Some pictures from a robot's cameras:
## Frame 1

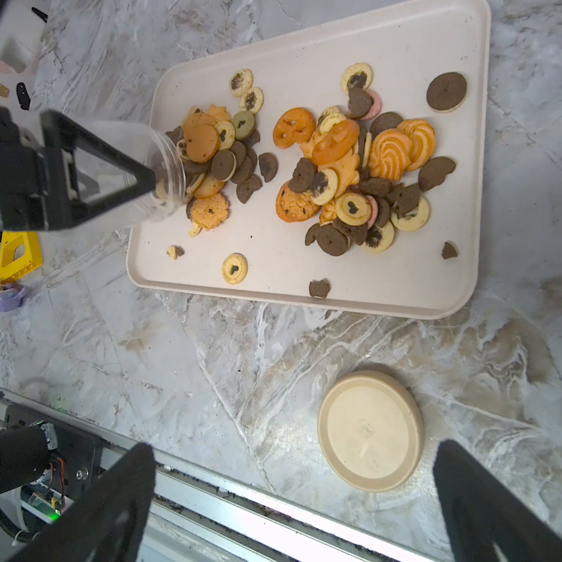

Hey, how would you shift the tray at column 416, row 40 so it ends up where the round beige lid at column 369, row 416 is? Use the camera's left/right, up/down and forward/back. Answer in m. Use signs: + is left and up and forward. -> (+0.053, -0.306, -0.041)
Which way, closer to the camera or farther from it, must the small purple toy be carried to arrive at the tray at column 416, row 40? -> closer
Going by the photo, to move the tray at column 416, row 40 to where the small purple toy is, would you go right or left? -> left
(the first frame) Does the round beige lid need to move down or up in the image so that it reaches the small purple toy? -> up
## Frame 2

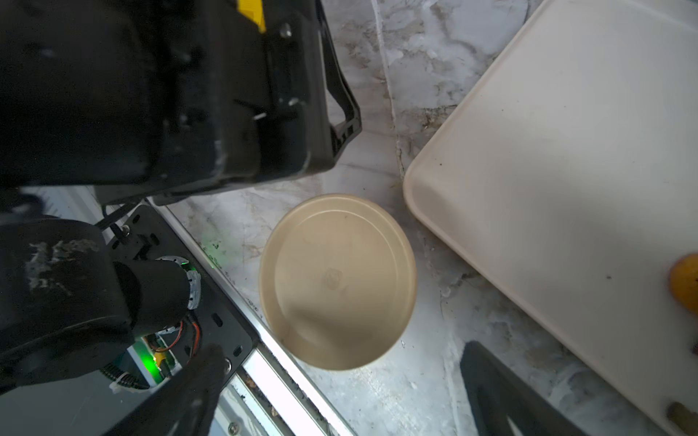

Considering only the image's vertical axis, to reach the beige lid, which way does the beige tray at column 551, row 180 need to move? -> down
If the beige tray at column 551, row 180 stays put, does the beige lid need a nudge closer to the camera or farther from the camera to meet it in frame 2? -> farther
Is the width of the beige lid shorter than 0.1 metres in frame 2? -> yep
